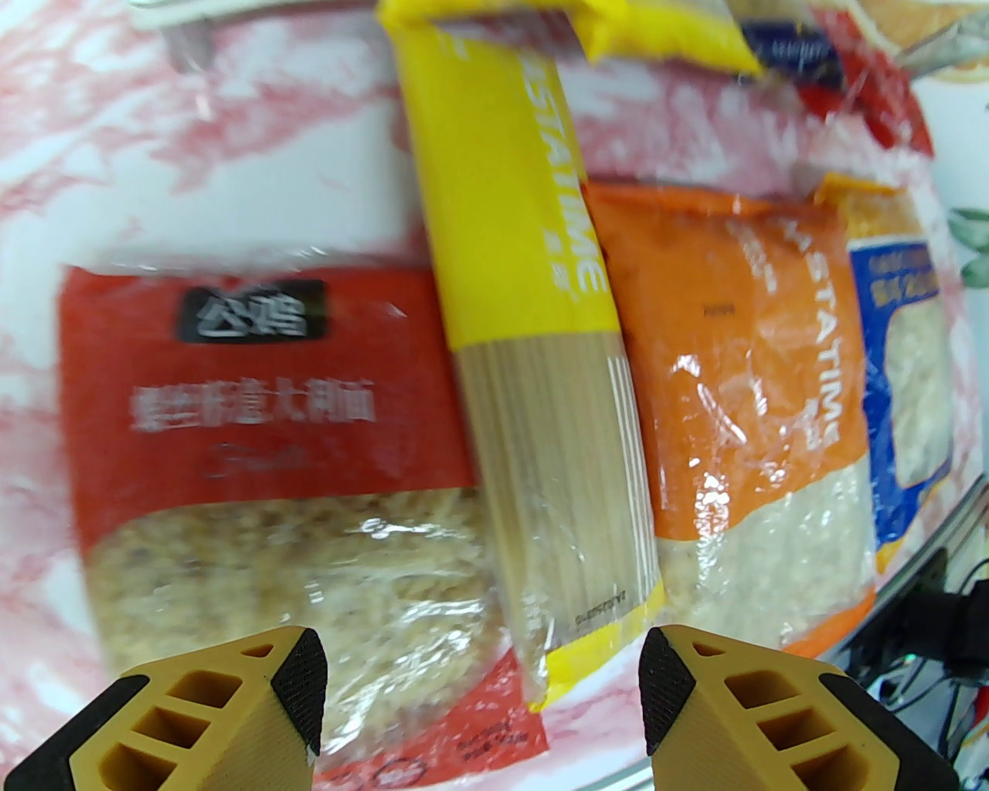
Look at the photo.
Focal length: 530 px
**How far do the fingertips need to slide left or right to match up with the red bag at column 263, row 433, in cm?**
left by 5.3 cm

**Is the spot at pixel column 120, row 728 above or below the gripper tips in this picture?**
below

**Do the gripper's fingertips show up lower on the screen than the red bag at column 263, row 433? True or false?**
true

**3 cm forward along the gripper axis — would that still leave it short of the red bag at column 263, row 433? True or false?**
true

